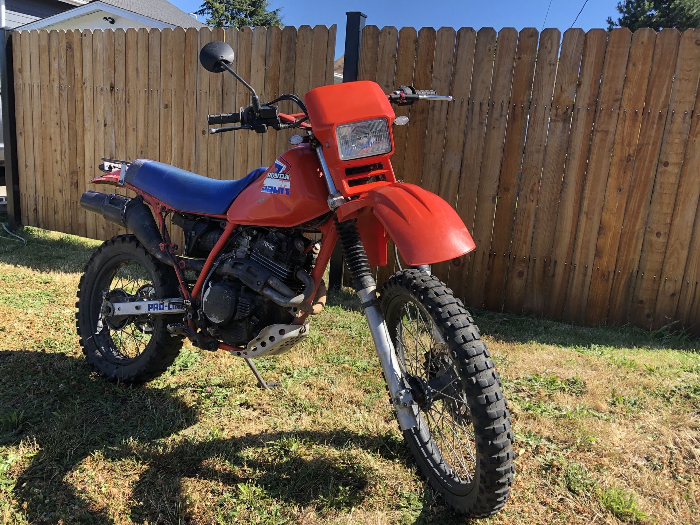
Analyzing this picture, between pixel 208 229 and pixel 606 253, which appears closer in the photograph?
pixel 208 229

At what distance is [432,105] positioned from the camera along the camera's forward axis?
445cm

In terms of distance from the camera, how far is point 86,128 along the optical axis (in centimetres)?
608

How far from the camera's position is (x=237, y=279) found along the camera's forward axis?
262 cm

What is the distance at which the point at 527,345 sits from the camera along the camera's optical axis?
12.8ft

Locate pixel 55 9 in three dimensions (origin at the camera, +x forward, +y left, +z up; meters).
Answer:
(16.34, 9.14, 7.86)

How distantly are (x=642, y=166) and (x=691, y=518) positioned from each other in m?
2.83

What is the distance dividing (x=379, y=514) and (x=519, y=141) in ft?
10.6

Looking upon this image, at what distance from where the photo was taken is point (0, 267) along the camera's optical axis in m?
5.07

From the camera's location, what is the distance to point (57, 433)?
257cm

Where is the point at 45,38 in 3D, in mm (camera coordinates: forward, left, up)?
(6109, 3532, 2597)

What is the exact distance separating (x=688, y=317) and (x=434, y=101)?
2.72 meters

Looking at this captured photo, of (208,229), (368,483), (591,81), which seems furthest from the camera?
(591,81)

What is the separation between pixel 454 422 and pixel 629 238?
2833mm

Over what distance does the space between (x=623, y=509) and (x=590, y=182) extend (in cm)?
277

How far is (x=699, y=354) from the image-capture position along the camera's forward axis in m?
3.83

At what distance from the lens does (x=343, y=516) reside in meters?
2.15

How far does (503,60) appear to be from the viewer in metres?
4.26

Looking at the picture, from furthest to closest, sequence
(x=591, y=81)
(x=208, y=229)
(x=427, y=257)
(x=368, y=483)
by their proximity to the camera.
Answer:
(x=591, y=81) > (x=208, y=229) > (x=368, y=483) > (x=427, y=257)

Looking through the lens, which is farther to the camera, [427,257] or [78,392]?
[78,392]

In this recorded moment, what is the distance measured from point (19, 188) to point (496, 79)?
19.5 feet

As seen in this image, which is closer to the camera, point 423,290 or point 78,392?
point 423,290

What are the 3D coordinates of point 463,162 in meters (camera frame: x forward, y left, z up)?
(4.46, -0.97, 0.85)
